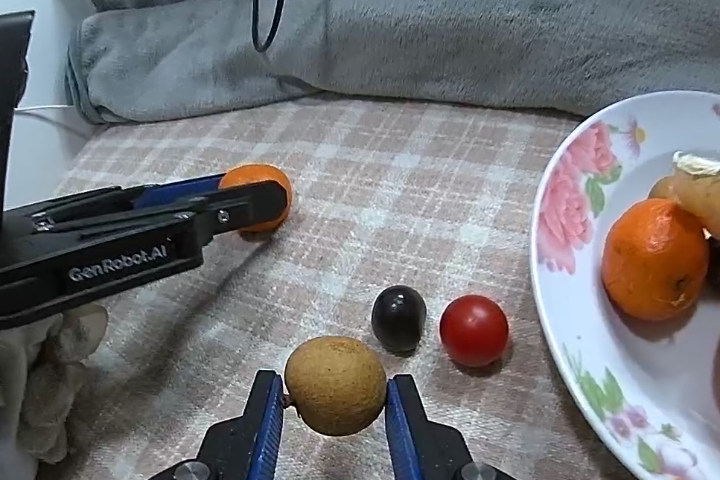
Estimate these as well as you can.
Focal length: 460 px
- What's the length of the vector from the dark grape near (399, 315) to the orange near (260, 173)?
- 0.103 m
- What distance separates the red cherry tomato from the camera?
- 0.142 m
- What's the actual width across the dark grape?
- 0.019 m
- For the log: distance between the round brown fruit near (334, 386) and the flowered white plate near (622, 395)?
- 0.083 m
